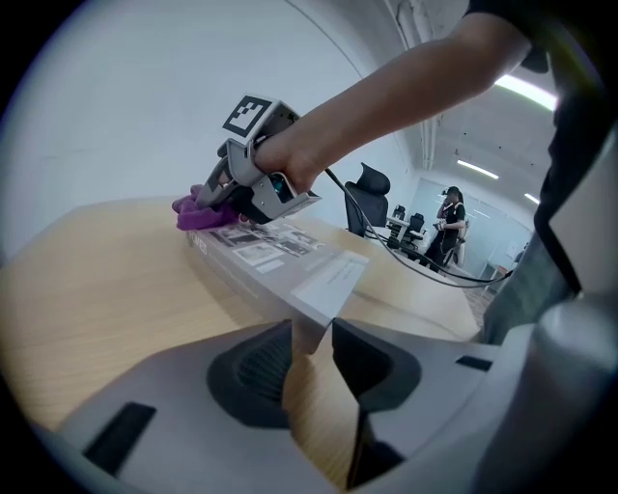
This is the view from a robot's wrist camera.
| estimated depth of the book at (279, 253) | 18.1 cm |
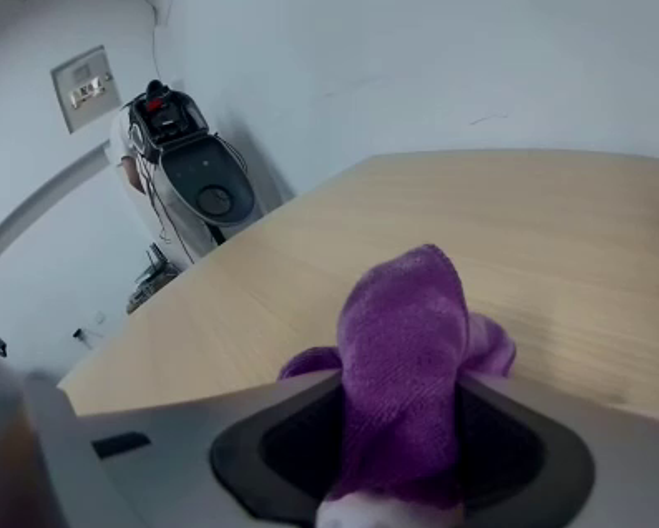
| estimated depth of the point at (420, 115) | 55.8 cm |
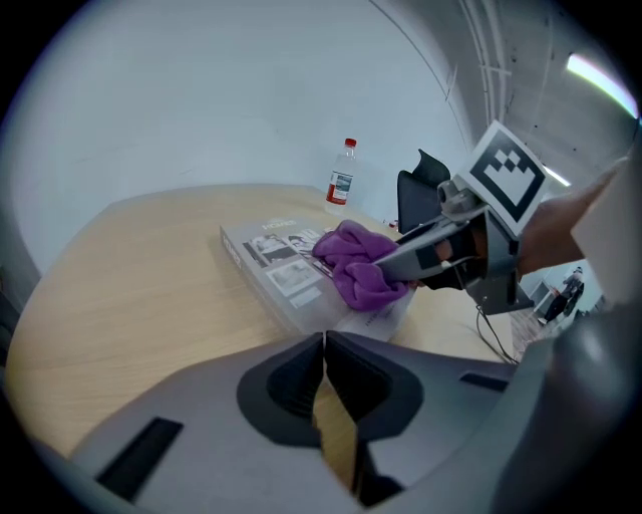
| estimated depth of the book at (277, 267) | 16.6 cm |
